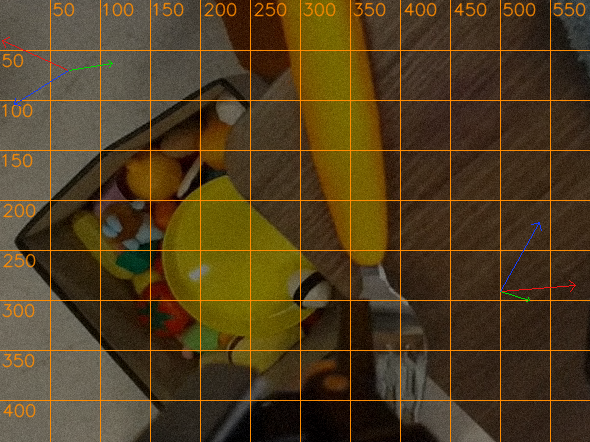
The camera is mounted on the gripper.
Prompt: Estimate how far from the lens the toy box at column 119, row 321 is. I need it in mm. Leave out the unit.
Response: 770

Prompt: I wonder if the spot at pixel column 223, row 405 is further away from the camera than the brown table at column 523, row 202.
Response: no

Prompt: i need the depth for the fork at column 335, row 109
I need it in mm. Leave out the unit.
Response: 202

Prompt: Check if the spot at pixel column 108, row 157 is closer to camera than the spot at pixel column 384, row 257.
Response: no

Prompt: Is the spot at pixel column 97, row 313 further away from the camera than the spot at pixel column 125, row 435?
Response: no

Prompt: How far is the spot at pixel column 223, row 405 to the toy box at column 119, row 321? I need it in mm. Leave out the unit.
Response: 683

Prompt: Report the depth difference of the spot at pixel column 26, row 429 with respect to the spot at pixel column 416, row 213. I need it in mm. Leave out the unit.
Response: 855

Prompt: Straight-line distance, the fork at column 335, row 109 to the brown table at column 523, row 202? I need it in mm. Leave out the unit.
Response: 65

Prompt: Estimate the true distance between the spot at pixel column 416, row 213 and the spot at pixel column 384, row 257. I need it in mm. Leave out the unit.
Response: 17

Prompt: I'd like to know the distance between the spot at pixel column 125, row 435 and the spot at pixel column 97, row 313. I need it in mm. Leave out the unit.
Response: 374

